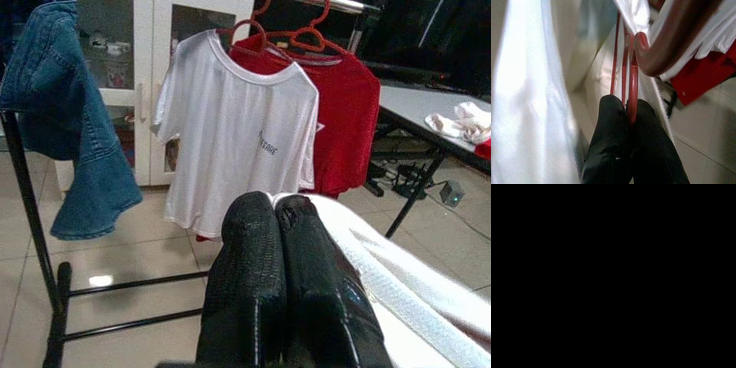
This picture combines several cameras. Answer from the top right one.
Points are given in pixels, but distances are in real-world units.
**The point at (598, 25) is how far from the point at (687, 141)? Reply in plain English.**
The distance of the point at (687, 141) from the point at (598, 25) is about 94.4 centimeters.

**If you measured straight from the point at (642, 109) to the point at (682, 18) with a ruler, what would you get? Reply in plain English.**
The estimated distance from the point at (682, 18) to the point at (642, 109) is 4.3 centimeters.

**How far back is the point at (598, 25) relative to the point at (642, 109), as seen by the camera? Reply in plain English.**
Behind the point at (642, 109), at a greater camera distance, sits the point at (598, 25), by 9.2 centimeters.

**What depth would a depth sensor at the camera report for the point at (635, 99)? Reply in plain English.**
The depth of the point at (635, 99) is 7.2 centimeters.

**How much distance separates the camera from the point at (715, 36)? Reply in plain English.**
The depth of the point at (715, 36) is 52.8 centimeters.

